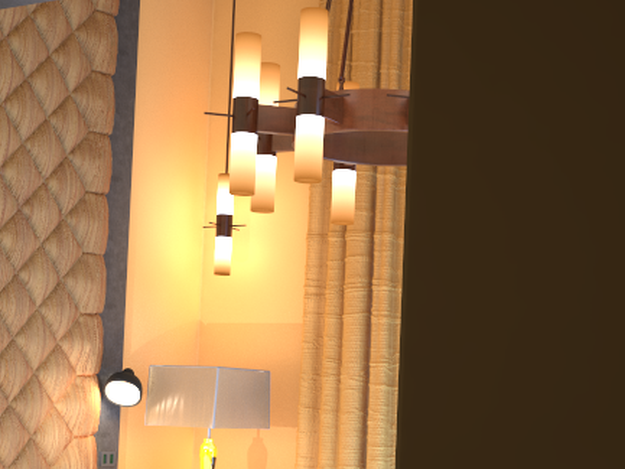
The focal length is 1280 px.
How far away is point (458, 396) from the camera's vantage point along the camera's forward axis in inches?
38.8

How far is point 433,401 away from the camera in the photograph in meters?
1.00

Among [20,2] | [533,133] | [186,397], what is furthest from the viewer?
[186,397]

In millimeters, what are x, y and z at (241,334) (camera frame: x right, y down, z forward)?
(-381, 538, 6883)

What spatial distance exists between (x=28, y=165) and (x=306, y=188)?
1.59 metres

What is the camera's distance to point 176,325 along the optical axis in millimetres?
6862

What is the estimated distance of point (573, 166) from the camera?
96cm

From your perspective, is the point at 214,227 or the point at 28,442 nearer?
the point at 28,442

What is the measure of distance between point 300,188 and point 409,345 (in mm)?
5809

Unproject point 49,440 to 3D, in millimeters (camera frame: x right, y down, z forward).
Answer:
(-1209, 949, 5840)

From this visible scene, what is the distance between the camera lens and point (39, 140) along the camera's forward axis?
5888 mm

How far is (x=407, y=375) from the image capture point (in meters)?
1.01

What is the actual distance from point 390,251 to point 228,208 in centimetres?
99

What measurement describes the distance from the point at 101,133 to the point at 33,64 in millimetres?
544

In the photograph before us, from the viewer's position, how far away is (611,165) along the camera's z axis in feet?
3.12

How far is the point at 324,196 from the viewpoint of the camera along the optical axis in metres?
6.54

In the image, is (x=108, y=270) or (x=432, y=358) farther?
(x=108, y=270)

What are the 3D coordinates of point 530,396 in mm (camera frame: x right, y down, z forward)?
(164, 122, 955)

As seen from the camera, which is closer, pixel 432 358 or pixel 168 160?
pixel 432 358

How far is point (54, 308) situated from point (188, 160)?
4.67 feet

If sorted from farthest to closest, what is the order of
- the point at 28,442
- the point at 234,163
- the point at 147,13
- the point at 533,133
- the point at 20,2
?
the point at 147,13 → the point at 28,442 → the point at 234,163 → the point at 20,2 → the point at 533,133

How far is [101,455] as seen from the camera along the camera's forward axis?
6194 mm

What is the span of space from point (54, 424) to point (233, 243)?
1.59 metres
